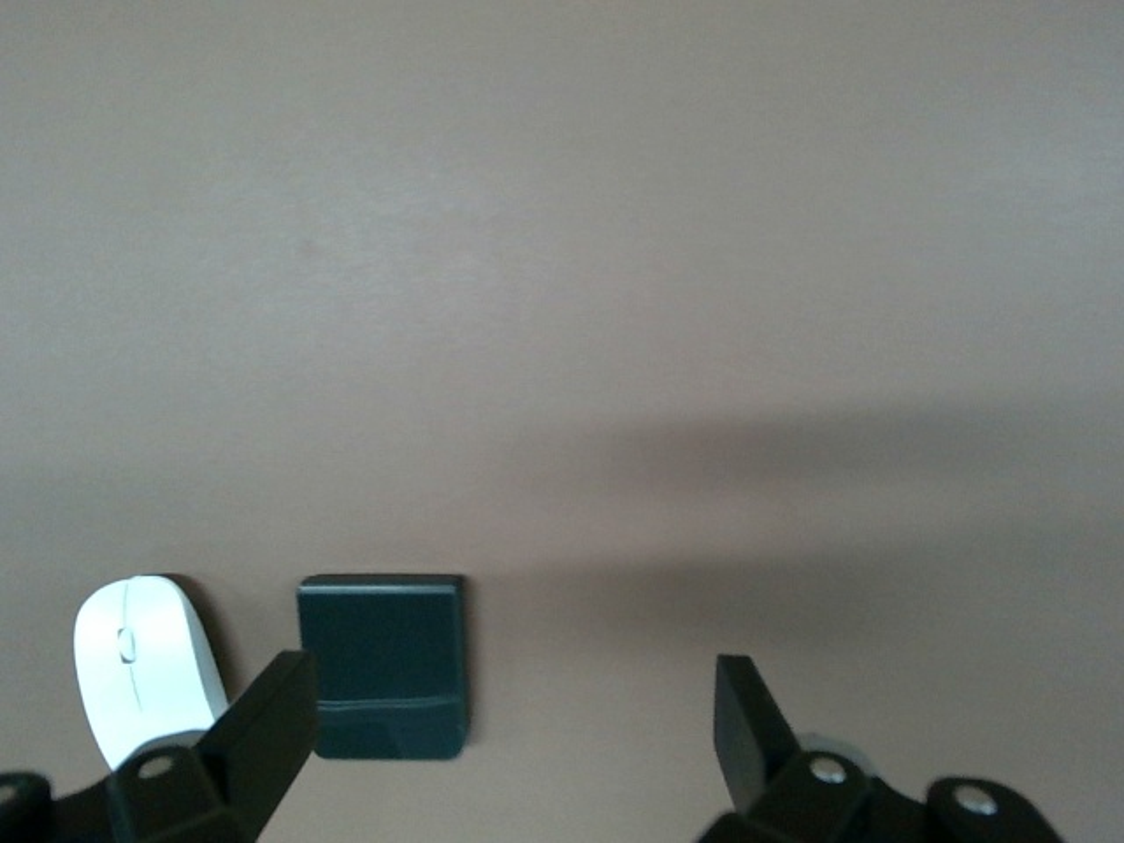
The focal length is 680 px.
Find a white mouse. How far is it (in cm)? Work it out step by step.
Location: (150, 684)
Opposite edges: (81, 688), (206, 638)
Size in pixels = √((206 − 81)² + (688 − 638)²) = 135 px
True size ≈ 5.6 cm
Distance = focal length × true size / size in pixels = 680 × 5.6 / 135 = 28.2 cm
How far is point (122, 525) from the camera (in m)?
0.31
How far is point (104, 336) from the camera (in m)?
0.30
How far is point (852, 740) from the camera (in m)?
0.31
